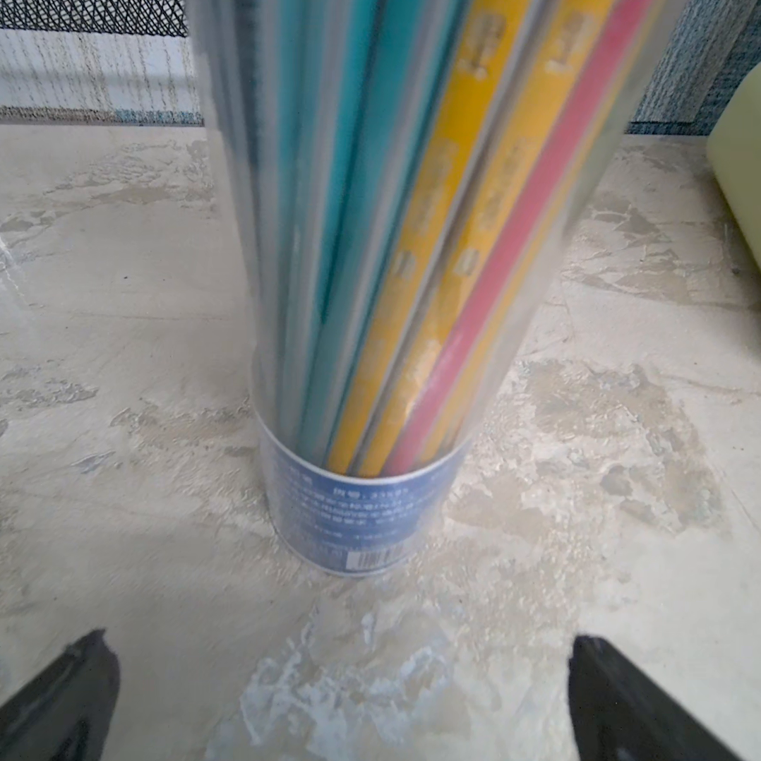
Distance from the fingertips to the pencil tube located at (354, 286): 0.069 m.
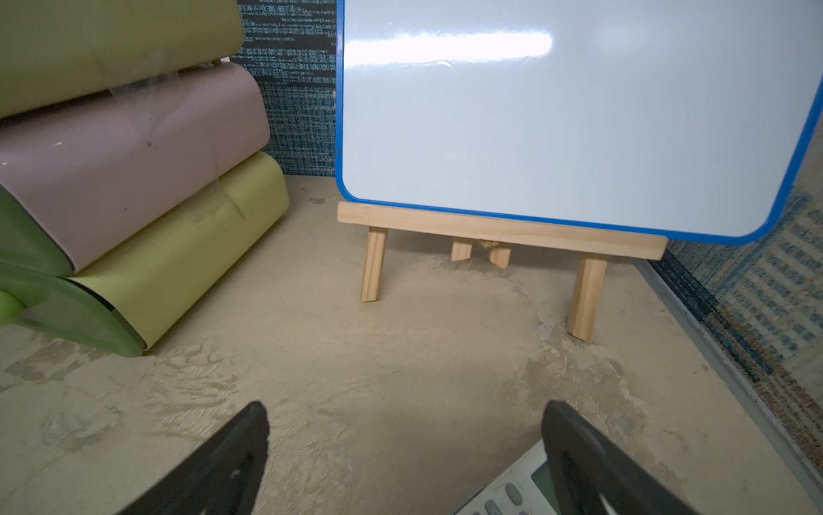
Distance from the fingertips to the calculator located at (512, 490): 0.106 m.
